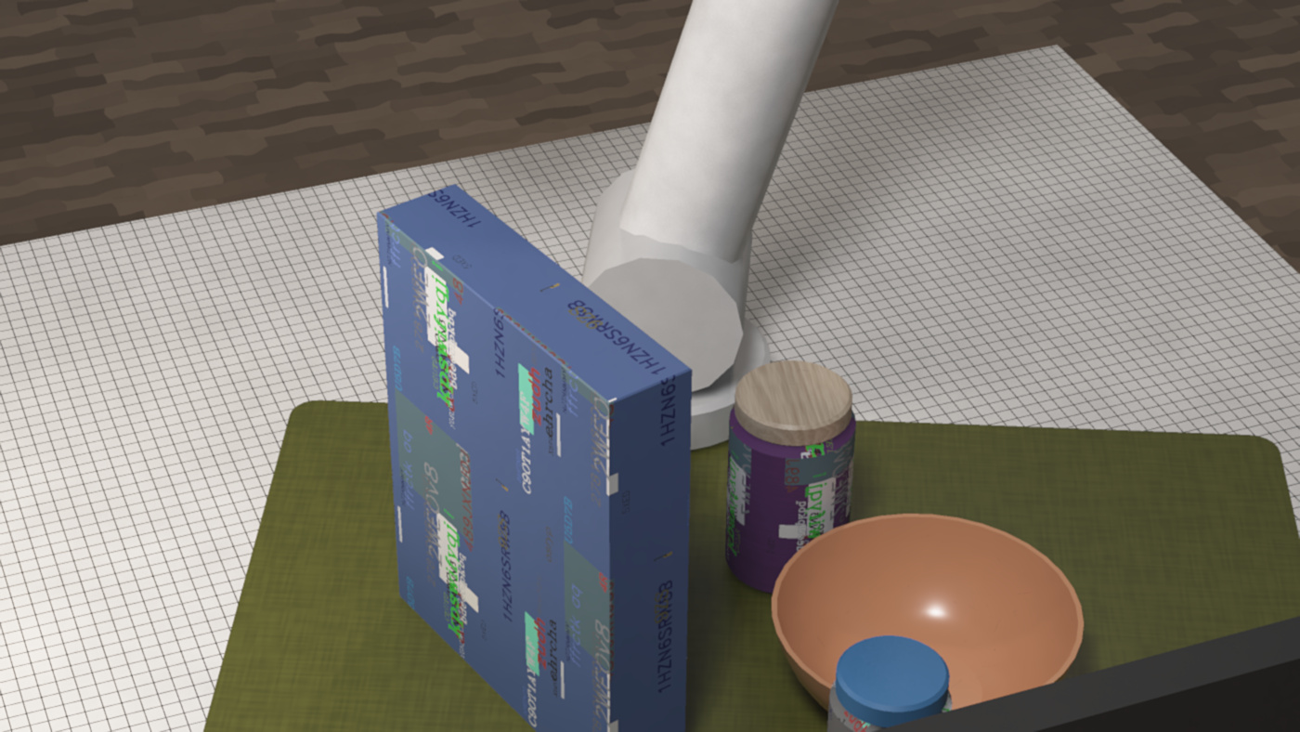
### Is the width of the jar at pixel (786, 465) above 0.09 meters?
Nope

### Please estimate the real-world length of the jar at pixel (786, 465), taking its longest visible dimension. Report lengths in m. Roughly is fine.
0.1 meters

